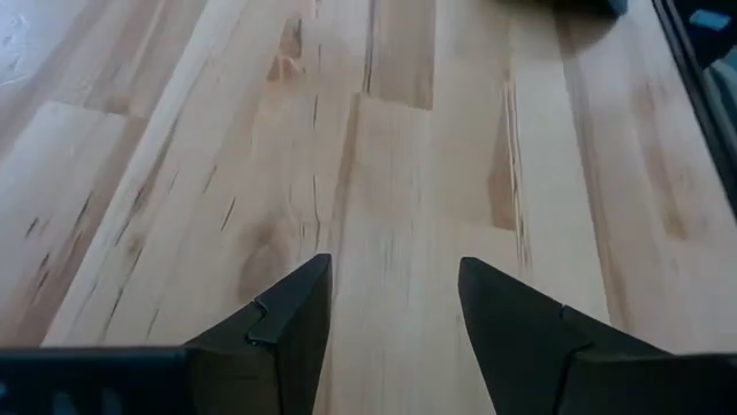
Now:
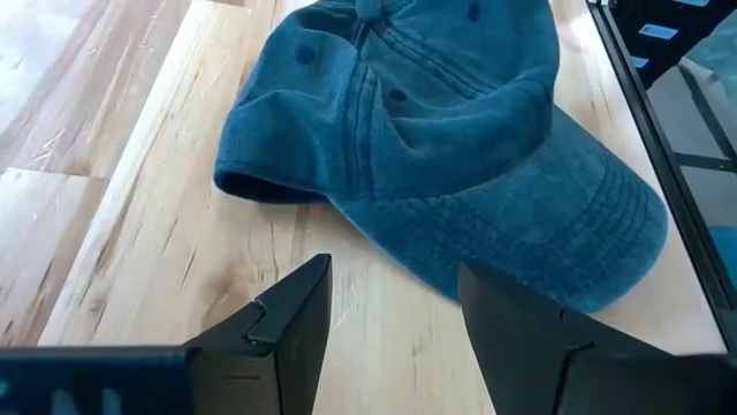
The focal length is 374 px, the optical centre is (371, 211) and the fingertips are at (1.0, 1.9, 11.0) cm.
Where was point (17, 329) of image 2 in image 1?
[54, 262]
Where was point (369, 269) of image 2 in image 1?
[413, 230]
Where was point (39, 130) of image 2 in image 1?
[79, 65]
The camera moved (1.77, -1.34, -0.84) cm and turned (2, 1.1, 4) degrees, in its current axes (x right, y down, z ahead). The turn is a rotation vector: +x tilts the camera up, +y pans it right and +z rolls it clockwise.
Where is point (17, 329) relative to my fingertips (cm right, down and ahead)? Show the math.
In image 1: (54, 262)
Lens distortion: small
With the camera's turn undone = (54, 262) rotated by (-2, -1.1, -4) degrees = (44, 299)
Disparity in y = 299 − 329 = -30 px
Pixels from centre = 299 − 211 = 88 px
Depth = (focal length × move down − pixels from centre × move ahead) / disparity = (374 × (-1.34) − 88 × (-0.84)) / (-30) = (-501.16 − (-73.92)) / (-30) = -427.24 / (-30) = 14.2 cm
Right of the camera ≈ -13.6 cm
Down from the camera ≈ 4.5 cm
From the fingertips = (right, down, depth) − fingertips = (-13.6, 4.5, 14.2) − (1.0, 1.9, 11.0) = (-14.6, 2.6, 3.2) cm
Would closing now pinch that exact spot? no
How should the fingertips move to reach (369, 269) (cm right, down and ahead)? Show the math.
In image 1: (413, 230)
Lens distortion: small
With the camera's turn undone = (413, 230) rotated by (-2, -1.1, -4) degrees = (408, 240)
Disparity in x = 408 − 369 = 39 px
Pixels from centre = 408 − 371 = 37 px
Depth = (focal length × move right − pixels from centre × move ahead) / disparity = (374 × 1.77 − 37 × (-0.84)) / 39 = (661.98 − (-31.08)) / 39 = 693.06 / 39 = 17.8 cm
Right of the camera = (x − centre x) × depth / focal length = (369 − 371) × 17.8 / 374 = -0.1 cm
Down from the camera = (y − centre y) × depth / focal length = (269 − 211) × 17.8 / 374 = 2.8 cm
From the fingertips = (right, down, depth) − fingertips = (-0.1, 2.8, 17.8) − (1.0, 1.9, 11.0) = (-1.1, 0.9, 6.8) cm
Would closing now pinch that exact spot? no
